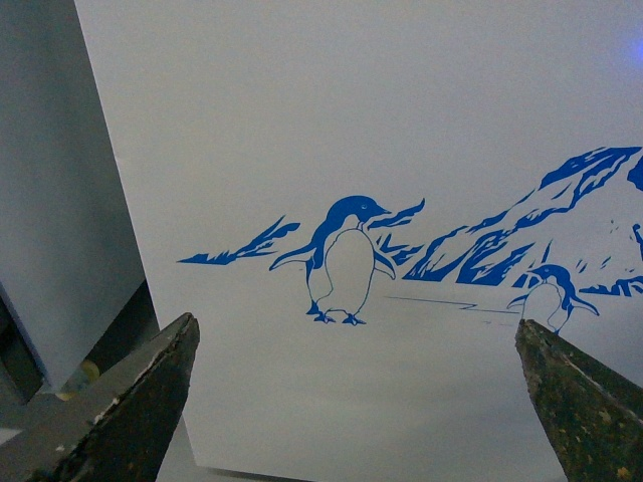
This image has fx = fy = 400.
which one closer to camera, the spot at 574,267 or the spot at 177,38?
The spot at 177,38
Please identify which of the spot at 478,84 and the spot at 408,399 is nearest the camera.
The spot at 478,84
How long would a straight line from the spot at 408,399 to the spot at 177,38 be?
37.3 cm
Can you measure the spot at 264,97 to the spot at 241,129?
2.8 cm
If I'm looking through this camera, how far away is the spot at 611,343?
34.9 cm
